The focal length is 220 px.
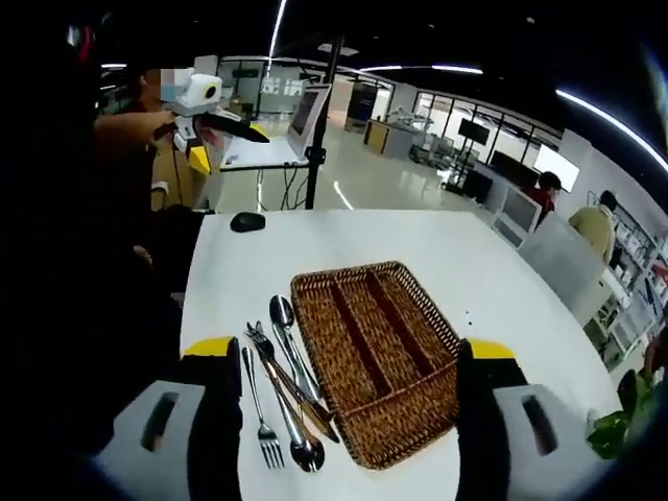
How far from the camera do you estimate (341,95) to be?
5183mm

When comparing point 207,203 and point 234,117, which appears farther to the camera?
point 207,203

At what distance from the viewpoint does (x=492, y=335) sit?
416 mm

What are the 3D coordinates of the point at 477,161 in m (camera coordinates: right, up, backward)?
(2.594, 1.623, -3.534)

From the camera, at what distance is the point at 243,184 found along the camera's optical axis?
97.72 inches

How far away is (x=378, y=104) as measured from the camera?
554.9cm

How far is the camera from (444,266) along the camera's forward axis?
1.977 feet

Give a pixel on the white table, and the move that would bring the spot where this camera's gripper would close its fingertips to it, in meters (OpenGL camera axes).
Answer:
(470, 261), offset (0.410, -0.003, -0.529)

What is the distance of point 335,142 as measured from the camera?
5057mm

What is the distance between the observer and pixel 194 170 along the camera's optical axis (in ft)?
5.255

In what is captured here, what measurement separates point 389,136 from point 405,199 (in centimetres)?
230.5

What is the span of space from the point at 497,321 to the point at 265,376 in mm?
552

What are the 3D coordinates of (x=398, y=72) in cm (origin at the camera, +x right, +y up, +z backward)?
(154.5, 497.6, -483.0)

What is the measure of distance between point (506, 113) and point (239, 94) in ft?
23.161

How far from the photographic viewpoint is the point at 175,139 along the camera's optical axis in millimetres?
222

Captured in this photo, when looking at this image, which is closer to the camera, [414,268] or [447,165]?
[414,268]

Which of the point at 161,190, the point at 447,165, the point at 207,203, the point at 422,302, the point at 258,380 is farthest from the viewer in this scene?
the point at 447,165

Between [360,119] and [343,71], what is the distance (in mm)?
1675
